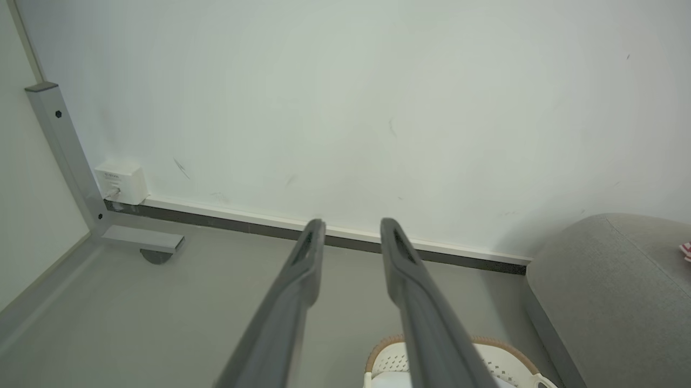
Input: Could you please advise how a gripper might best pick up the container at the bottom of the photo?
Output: Grip its rim gently, keeping it level
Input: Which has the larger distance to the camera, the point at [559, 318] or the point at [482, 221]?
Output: The point at [482, 221].
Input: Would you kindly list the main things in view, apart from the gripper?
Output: Wall, floor, white wall box, metal post, basket, grey upholstered furniture
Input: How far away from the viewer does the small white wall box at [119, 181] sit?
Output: 0.621 meters.
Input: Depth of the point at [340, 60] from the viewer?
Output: 0.502 meters.
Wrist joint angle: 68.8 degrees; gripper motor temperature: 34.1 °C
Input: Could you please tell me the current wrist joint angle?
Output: The wrist joint angle is 68.8 degrees.
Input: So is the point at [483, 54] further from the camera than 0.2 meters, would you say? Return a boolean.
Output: True
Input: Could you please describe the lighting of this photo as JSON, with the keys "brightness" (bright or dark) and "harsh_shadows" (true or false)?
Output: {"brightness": "bright", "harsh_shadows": false}
